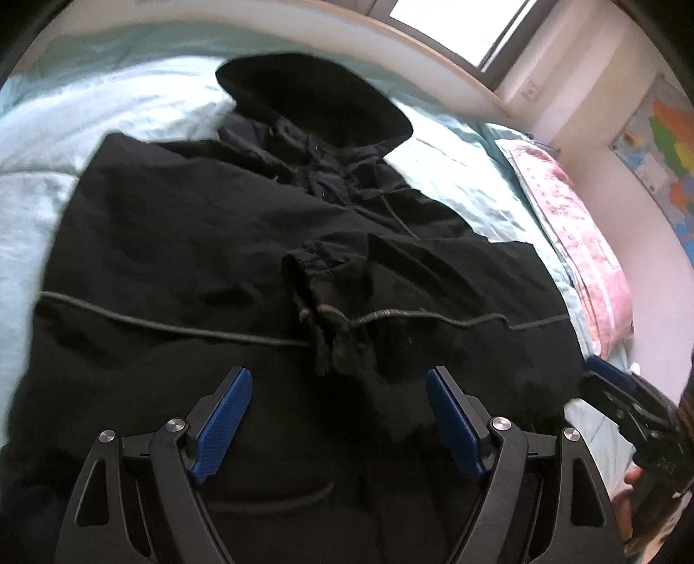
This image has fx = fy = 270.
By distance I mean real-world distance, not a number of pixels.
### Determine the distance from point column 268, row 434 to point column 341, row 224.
144mm

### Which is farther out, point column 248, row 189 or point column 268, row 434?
point column 248, row 189

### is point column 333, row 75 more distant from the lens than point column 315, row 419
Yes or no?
yes

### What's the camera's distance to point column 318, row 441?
115mm

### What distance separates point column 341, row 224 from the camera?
189mm

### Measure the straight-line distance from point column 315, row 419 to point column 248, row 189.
146mm

